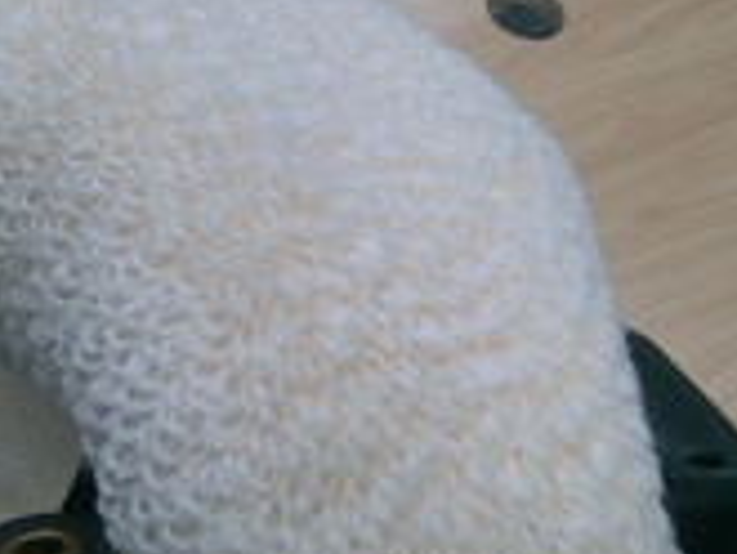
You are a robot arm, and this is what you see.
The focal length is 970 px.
<question>Check whether the distance from the camera to point (x=413, y=466) exceeds 50 millimeters. (yes/no)</question>
<answer>Yes</answer>
<question>Check whether the distance from the camera to point (x=484, y=314) exceeds 100 millimeters. (yes/no)</question>
<answer>No</answer>
<question>Check whether the distance from the camera to point (x=386, y=538) exceeds 130 millimeters. (yes/no)</question>
<answer>No</answer>
<question>Check whether the distance from the camera to point (x=591, y=172) exceeds 1000 millimeters. (yes/no)</question>
<answer>No</answer>
<question>Check whether the distance from the camera to point (x=734, y=511) exceeds 200 millimeters. (yes/no)</question>
<answer>No</answer>
<question>Check whether the distance from the camera to point (x=96, y=87) exceeds 50 millimeters. (yes/no)</question>
<answer>Yes</answer>
<question>Distance, point (x=511, y=440) to point (x=484, y=314) in mm? Reply in plain English.</question>
<answer>In the real scene, point (x=511, y=440) and point (x=484, y=314) are separated by 11 millimeters, point to point.</answer>
